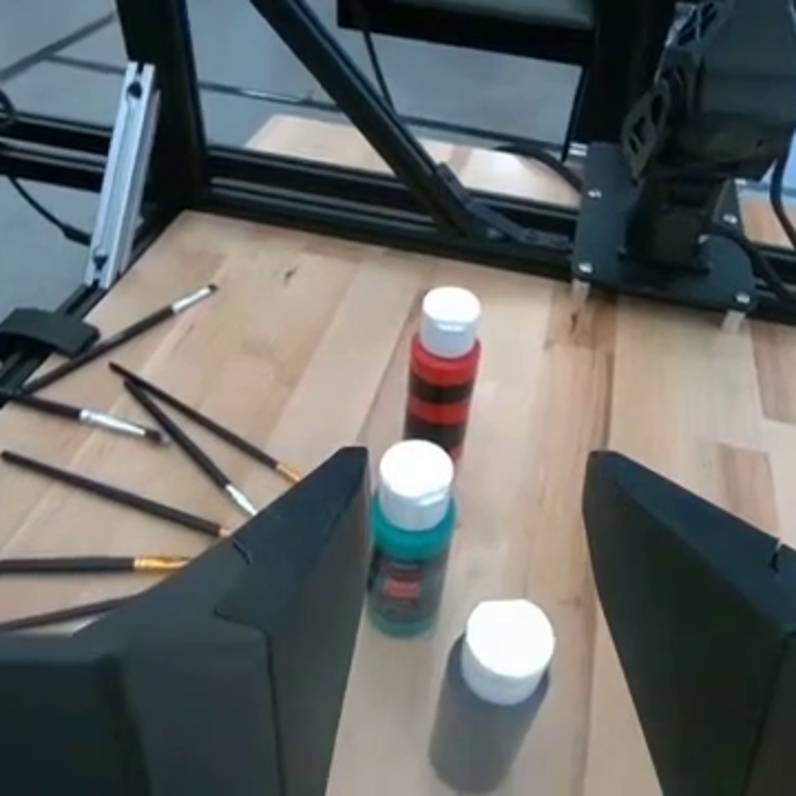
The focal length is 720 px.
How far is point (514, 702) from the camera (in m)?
0.22
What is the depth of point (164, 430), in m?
0.40
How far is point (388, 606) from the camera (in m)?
0.30
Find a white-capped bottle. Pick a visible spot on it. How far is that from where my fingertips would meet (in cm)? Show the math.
Where the fingertips would meet: pixel (490, 523), depth ≈ 10.9 cm
White-capped bottle: pixel (494, 686), depth ≈ 21.5 cm
Forward = object depth - fingertip depth = 21.5 - 10.9 = 10.6 cm
Right of the fingertips ≈ 1.1 cm
Down from the fingertips ≈ 6.7 cm
Straight-line distance = √(forward² + right² + down²) = √(10.6² + 1.1² + 6.7²) = 12.6 cm
